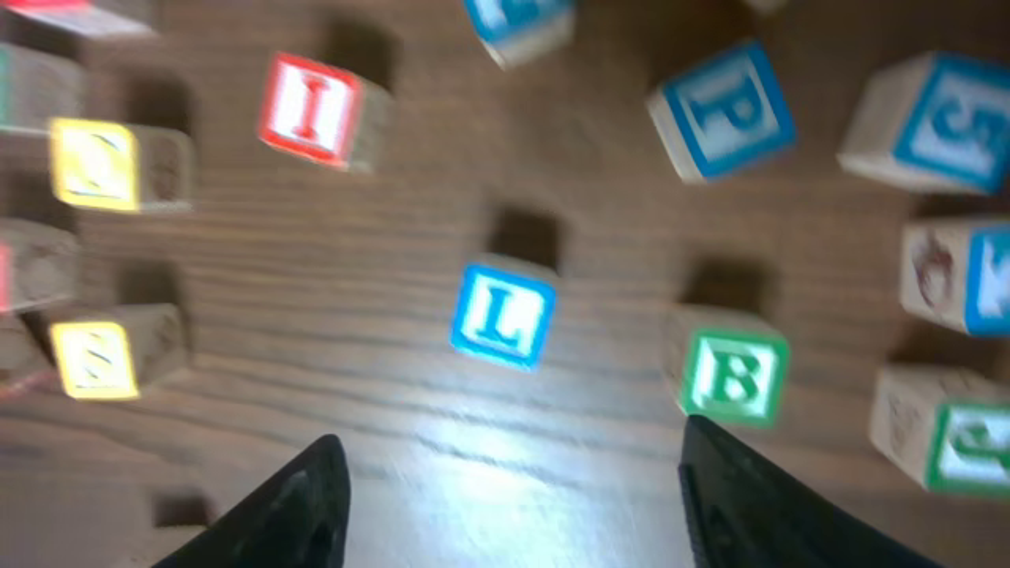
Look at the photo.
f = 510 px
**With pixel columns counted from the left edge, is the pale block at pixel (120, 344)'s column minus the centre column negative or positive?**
negative

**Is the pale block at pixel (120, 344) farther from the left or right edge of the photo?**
right

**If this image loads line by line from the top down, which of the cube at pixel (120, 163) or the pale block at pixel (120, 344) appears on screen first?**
the cube

